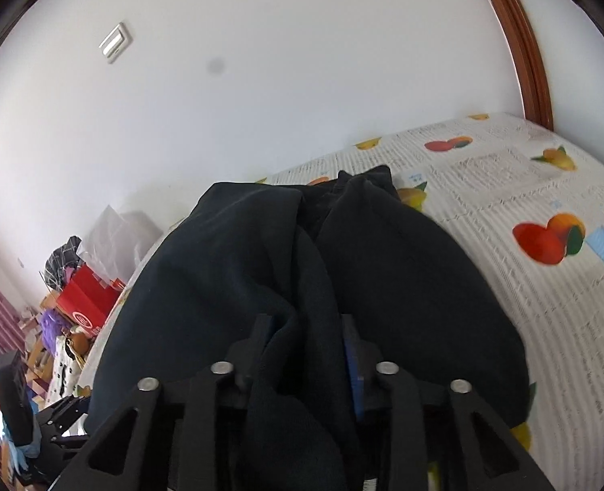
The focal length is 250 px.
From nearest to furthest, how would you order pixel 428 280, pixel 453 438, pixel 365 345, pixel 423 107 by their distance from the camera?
pixel 453 438
pixel 365 345
pixel 428 280
pixel 423 107

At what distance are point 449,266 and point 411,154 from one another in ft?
0.842

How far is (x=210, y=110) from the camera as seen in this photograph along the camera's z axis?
43.5cm

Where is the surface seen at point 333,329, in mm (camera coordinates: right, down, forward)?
(14, 37, 105)

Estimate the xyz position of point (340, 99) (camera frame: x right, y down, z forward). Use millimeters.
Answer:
(71, -275, 409)

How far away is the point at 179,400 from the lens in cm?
6.0

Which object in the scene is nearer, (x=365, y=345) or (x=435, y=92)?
(x=365, y=345)

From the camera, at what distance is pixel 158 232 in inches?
25.02

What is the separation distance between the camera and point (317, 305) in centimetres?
11.8

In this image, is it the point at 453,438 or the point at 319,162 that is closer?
the point at 453,438

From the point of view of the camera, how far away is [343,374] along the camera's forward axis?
0.282 ft

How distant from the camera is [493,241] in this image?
0.156 meters

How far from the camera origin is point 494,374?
82mm

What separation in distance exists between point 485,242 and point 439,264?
66 mm

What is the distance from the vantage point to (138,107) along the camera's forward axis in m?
0.422

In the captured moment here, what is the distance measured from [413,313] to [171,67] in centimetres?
58.9

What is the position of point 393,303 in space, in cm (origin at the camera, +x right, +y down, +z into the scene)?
(5.3, 3.3, 13.4)

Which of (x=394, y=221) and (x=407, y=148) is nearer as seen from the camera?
(x=394, y=221)

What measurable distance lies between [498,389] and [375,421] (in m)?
0.076

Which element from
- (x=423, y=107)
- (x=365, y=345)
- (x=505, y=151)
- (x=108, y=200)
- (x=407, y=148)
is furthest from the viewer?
(x=108, y=200)

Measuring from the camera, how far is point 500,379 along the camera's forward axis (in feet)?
0.259

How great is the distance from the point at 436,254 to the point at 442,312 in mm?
42

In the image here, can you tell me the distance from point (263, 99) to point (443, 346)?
1.585 ft
